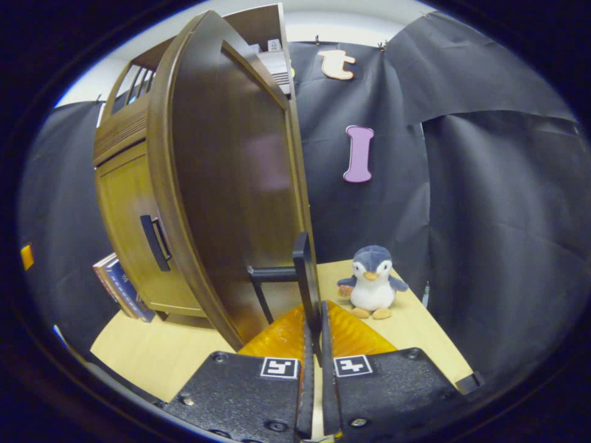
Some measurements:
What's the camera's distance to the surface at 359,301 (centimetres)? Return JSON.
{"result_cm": 47.7}
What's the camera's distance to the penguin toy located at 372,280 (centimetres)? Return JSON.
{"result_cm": 42.8}
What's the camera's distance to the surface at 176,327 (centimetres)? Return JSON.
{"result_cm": 47.7}
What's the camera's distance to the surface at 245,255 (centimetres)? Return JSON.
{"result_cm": 14.7}
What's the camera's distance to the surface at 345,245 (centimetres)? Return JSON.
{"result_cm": 88.9}
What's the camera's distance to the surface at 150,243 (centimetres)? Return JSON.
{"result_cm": 33.2}
